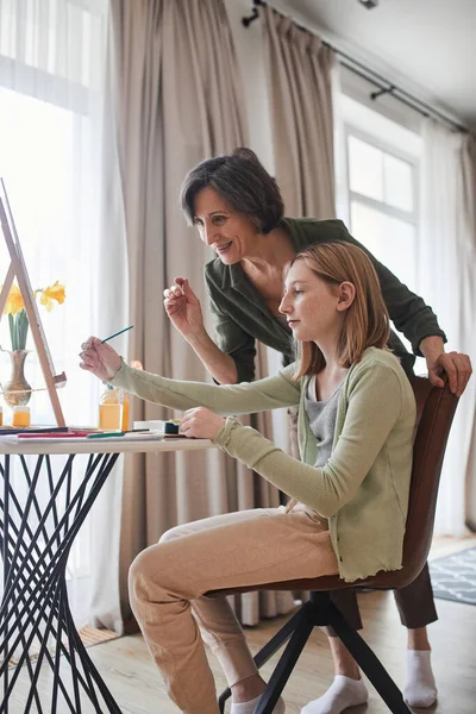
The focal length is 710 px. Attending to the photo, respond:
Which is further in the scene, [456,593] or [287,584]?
[456,593]

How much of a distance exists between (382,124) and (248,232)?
9.89 ft

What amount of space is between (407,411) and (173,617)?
0.57m

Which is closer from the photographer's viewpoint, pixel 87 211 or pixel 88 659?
pixel 88 659

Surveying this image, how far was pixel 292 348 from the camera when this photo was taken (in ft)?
6.38

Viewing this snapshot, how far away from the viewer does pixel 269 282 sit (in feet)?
6.47

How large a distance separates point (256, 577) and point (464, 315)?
3996 mm

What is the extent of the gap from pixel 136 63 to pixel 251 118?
2.65ft

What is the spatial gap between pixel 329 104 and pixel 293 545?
2889mm

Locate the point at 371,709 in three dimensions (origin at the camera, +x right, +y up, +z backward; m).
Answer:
(0.34, -0.89, -1.80)

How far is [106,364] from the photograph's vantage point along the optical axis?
1524mm

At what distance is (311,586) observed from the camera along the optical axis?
1313 millimetres

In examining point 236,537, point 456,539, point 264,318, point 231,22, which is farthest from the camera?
point 456,539

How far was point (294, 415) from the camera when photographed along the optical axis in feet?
8.15

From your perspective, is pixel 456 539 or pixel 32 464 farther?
pixel 456 539

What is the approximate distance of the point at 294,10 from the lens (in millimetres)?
3549

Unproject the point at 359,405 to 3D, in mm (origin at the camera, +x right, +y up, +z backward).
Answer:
(220, -87, -1280)

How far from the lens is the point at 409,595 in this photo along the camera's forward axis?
5.96ft

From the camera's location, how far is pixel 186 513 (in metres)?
2.66

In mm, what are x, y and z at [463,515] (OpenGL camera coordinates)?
(1454, -1024, -4582)

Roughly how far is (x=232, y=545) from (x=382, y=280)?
0.82 metres

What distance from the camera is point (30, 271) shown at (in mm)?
2418

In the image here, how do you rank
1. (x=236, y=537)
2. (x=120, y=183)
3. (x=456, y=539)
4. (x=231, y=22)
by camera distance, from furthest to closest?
1. (x=456, y=539)
2. (x=231, y=22)
3. (x=120, y=183)
4. (x=236, y=537)
